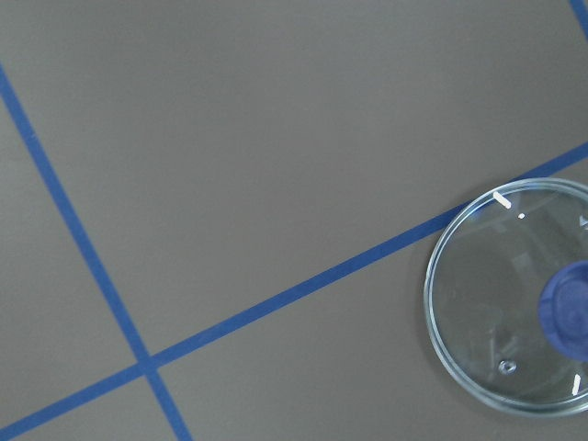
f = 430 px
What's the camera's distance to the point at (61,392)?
309 millimeters.
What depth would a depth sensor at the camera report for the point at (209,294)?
311 millimeters.
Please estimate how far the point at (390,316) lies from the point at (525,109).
183 millimeters.
